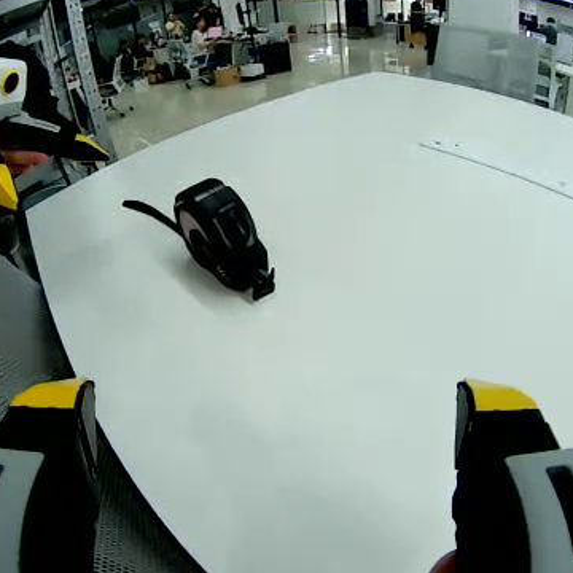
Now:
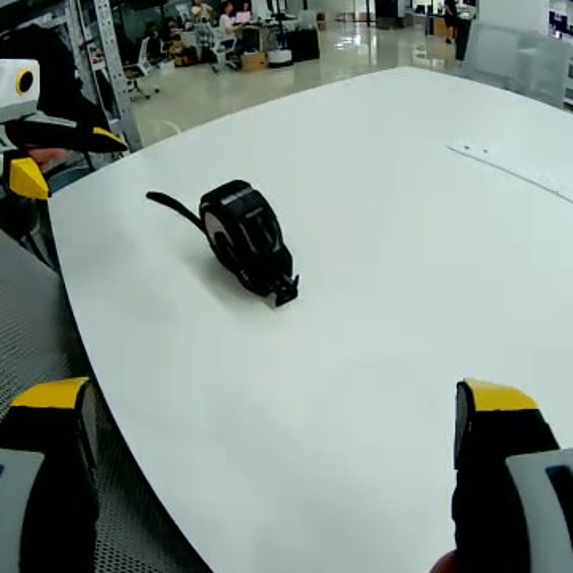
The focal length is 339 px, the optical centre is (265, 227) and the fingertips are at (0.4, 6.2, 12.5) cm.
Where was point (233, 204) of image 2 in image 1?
[206, 200]
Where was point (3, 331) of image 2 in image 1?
out of view
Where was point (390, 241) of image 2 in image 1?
[365, 235]
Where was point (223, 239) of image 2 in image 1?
[198, 236]
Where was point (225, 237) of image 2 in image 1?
[200, 234]
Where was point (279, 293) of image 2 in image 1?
[256, 287]
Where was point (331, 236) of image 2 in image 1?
[306, 232]
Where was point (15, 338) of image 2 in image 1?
out of view
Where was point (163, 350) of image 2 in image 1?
[142, 349]
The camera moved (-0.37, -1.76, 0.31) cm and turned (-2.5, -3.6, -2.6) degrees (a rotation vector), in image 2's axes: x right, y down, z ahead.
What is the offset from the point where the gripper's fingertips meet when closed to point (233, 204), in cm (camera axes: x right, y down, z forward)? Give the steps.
In image 1: (206, 200)
Lens distortion: small
With the camera's turn undone = (206, 200) rotated by (2.5, 3.6, 2.6) degrees = (229, 183)
Disparity in y = 183 - 204 = -21 px
Pixels from centre = 183 - 227 = -44 px
Depth = (focal length · move down - pixels from centre · move ahead) / disparity = (339 · (-1.76) - (-44) · 0.31) / (-21) = (-596.64 - (-13.64)) / (-21) = -583 / (-21) = 27.8 cm
Right of the camera = (x - centre x) · depth / focal length = (233 - 265) · 27.8 / 339 = -2.6 cm
Down from the camera = (y - centre y) · depth / focal length = (204 - 227) · 27.8 / 339 = -1.9 cm
Offset = (right, down, depth) - fingertips = (-2.6, -1.9, 27.8) - (0.4, 6.2, 12.5) = (-3.0, -8.1, 15.3) cm
Would the fingertips close on that exact spot? no
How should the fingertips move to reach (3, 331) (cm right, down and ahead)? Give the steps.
In image 1: out of view, so can't triangulate
Depth by eye ≈ 20.2 cm
Right of the camera ≈ -21.0 cm
Down from the camera ≈ 8.4 cm
Offset = (right, down, depth) - fingertips = (-21.0, 8.4, 20.2) - (0.4, 6.2, 12.5) = (-21.4, 2.2, 7.7) cm
Would the fingertips close on that exact spot? no
